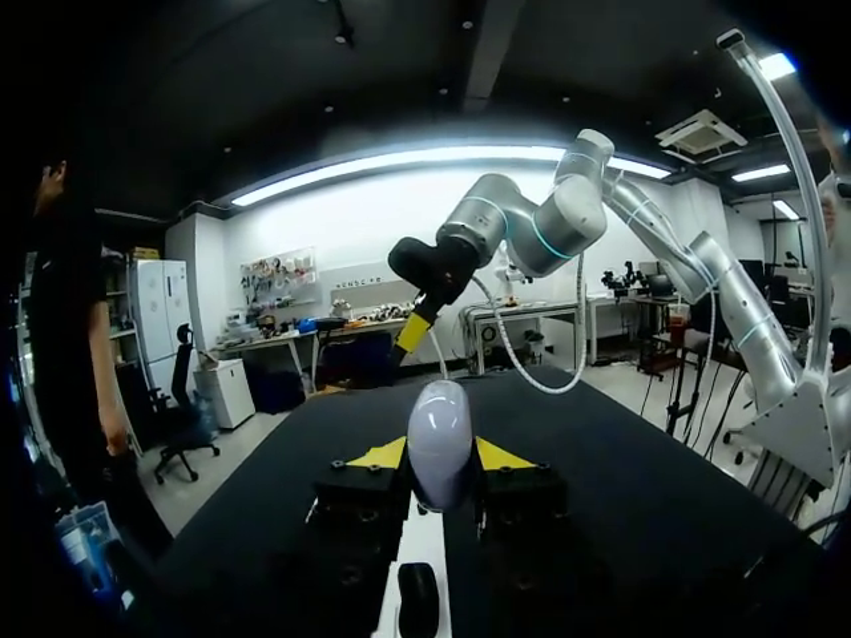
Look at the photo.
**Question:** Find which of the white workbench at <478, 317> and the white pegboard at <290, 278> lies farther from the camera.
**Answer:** The white pegboard lies farther out.

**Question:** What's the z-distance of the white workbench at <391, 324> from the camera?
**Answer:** 2584mm or so.

